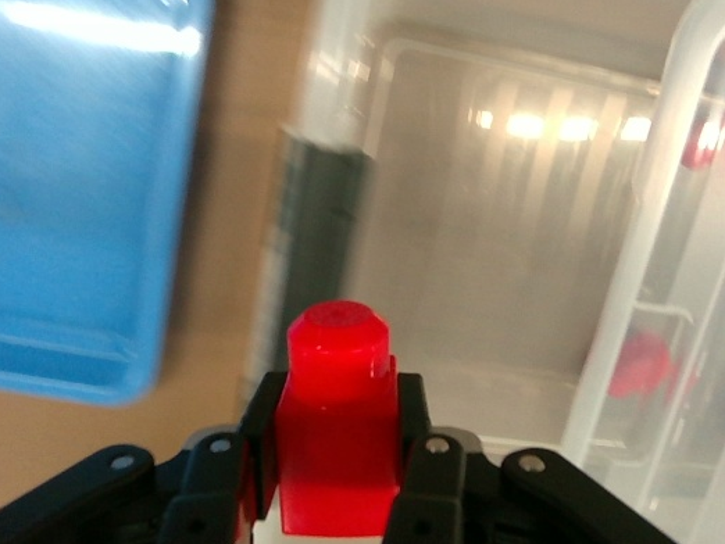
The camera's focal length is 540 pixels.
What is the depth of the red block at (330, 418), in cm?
13.5
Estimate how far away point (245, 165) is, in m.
0.389
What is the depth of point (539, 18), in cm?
30.3
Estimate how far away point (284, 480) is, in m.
0.132
